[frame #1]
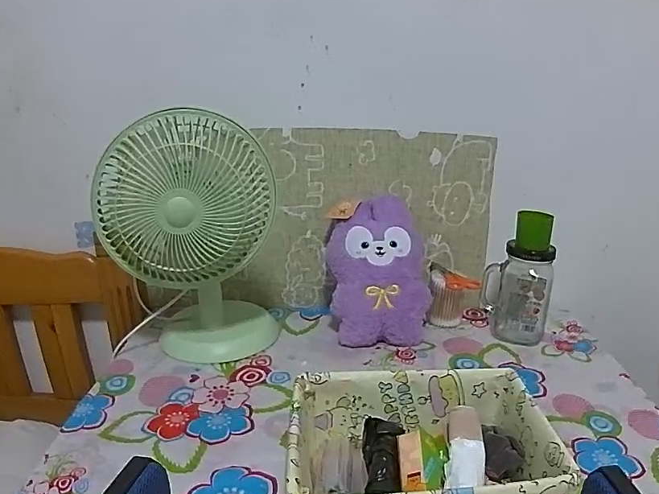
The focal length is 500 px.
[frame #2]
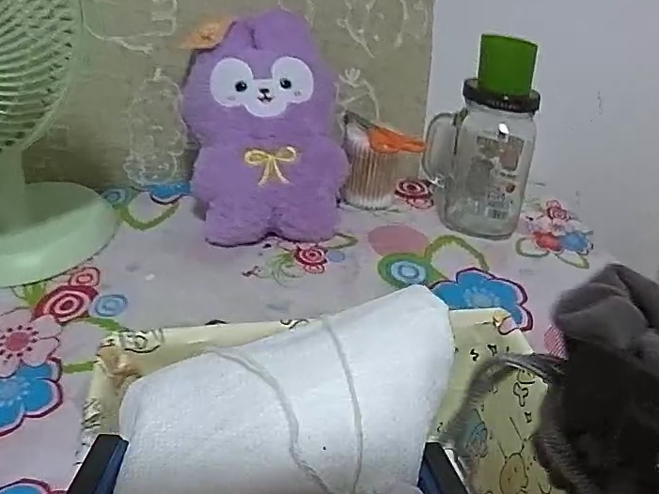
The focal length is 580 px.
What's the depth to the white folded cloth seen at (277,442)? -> about 9.8 cm
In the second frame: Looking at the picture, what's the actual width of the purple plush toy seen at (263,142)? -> about 13.0 cm
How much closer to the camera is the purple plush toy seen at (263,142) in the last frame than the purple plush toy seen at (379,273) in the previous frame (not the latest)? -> 19.1 cm
